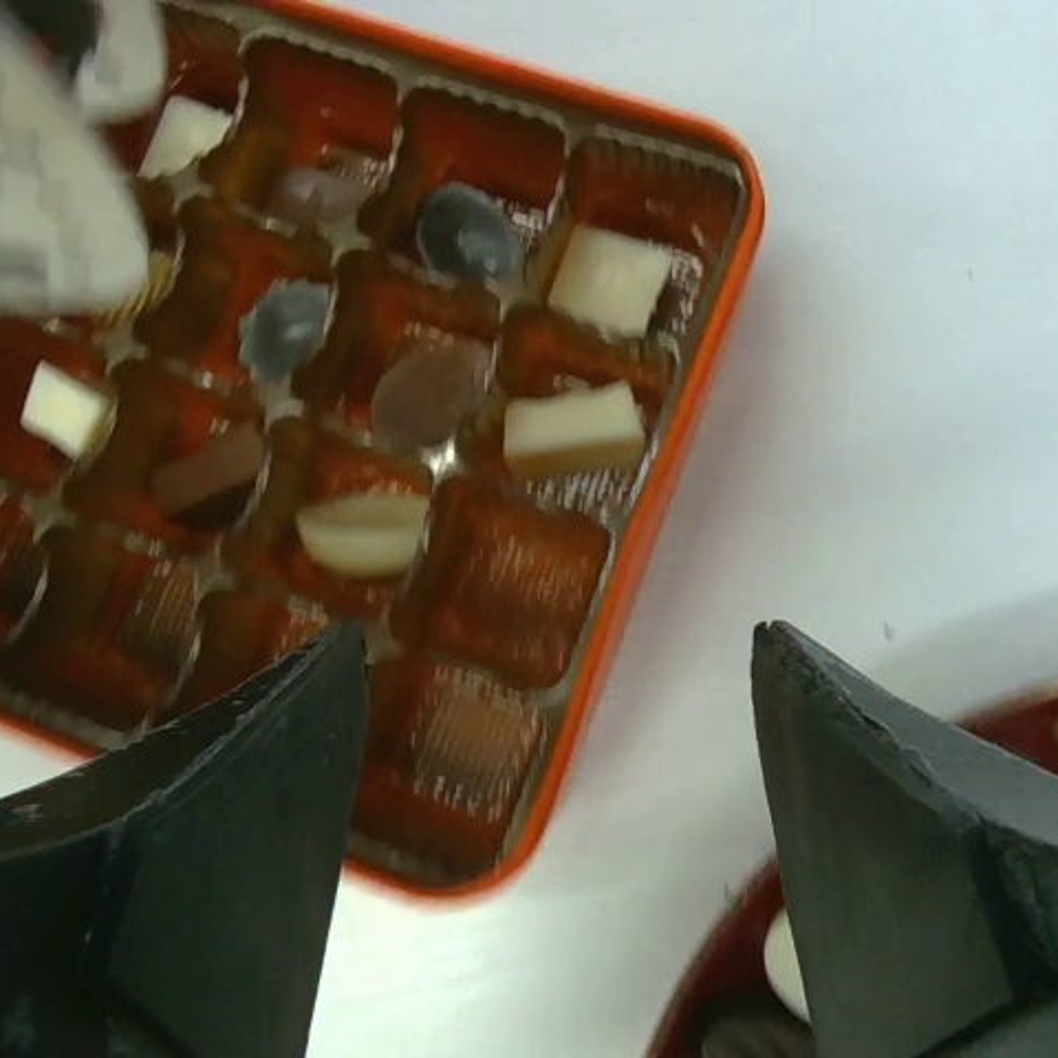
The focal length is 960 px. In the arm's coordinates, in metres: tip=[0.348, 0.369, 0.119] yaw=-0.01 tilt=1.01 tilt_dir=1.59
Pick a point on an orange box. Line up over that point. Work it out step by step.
Orange box: pixel (9, 583)
Spot straight below the gripper: (570, 641)
Offset right in the image: about -0.141 m
Offset up in the image: about 0.015 m
Image right, in the arm's axes = (cos(yaw), sin(yaw)) = (cos(-0.01), sin(-0.01)) = (1.000, -0.010)
Image up, in the arm's axes = (-sin(yaw), cos(yaw)) = (0.010, 1.000)
Move = offset right * image right + offset up * image up = -0.141 * (1.000, -0.010) + 0.015 * (0.010, 1.000) = (-0.141, 0.016) m
Target = tip + move = (0.348, 0.369) + (-0.141, 0.016) = (0.207, 0.385) m
Distance to move = sqrt((-0.141)^2 + 0.016^2) = 0.142 m
Lined up to begin with (within 0.02 m)? 0.142 >= 0.02, so no
